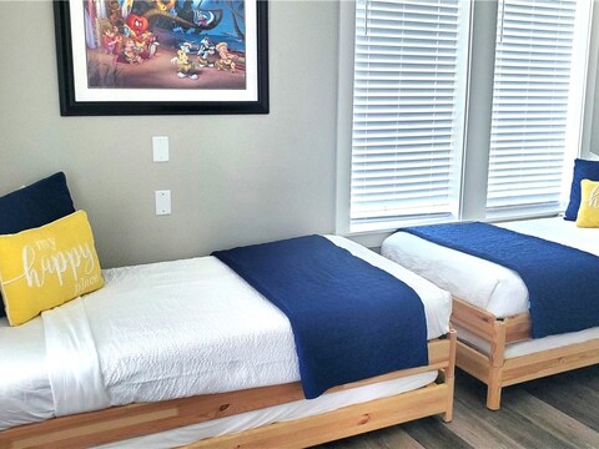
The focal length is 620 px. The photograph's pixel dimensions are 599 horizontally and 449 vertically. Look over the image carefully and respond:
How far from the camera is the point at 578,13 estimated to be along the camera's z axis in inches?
147

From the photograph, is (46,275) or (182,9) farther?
(182,9)

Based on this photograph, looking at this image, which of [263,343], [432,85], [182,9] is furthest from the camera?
[432,85]

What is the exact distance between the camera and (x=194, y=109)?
282cm

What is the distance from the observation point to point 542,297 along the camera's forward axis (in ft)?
8.59

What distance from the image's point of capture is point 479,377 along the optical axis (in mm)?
2714

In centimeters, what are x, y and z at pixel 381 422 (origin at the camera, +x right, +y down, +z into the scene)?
(31, 76, 238)

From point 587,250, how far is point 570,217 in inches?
27.7

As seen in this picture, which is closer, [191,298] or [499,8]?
[191,298]

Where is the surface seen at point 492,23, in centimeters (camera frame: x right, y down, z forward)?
(105, -110, 339)

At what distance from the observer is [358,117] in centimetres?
324

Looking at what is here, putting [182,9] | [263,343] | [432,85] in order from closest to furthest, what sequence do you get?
[263,343]
[182,9]
[432,85]

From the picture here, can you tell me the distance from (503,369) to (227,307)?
4.06 ft

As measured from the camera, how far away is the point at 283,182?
3.11 meters

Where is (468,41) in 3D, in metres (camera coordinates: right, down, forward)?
(0.91, -0.99, 3.35)

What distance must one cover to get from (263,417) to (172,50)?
1.61 metres

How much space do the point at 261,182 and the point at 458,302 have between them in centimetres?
109

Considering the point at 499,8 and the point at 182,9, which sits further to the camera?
the point at 499,8

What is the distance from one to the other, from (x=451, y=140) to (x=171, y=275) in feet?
5.85

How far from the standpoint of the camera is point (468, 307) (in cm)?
273

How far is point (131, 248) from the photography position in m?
2.85

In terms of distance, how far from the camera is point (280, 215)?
3.14 metres

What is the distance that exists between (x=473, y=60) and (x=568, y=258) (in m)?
1.23
